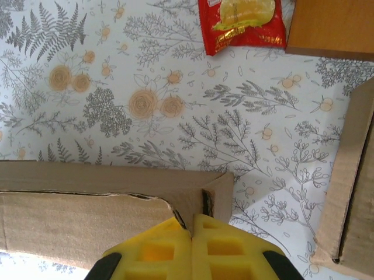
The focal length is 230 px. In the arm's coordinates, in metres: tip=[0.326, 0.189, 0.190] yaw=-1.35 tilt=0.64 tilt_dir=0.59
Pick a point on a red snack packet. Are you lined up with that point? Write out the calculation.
Red snack packet: at (242, 19)
Going straight down, the gripper lands at: (230, 192)
Error right in the image ≈ 0.026 m
Error up in the image ≈ 0.192 m
Image right, in the arm's axes = (cos(yaw), sin(yaw)) = (cos(-1.35), sin(-1.35)) = (0.219, -0.976)
Image up, in the arm's axes = (-sin(yaw), cos(yaw)) = (0.976, 0.219)
Move = error right × image right + error up × image up = 0.026 × (0.219, -0.976) + 0.192 × (0.976, 0.219) = (0.193, 0.017) m
Target = tip + move = (0.326, 0.189) + (0.193, 0.017) = (0.519, 0.206) m
Length of the move = √(0.193² + 0.017²) = 0.194 m
Lined up (within 0.02 m)? 0.194 ≥ 0.02, so no
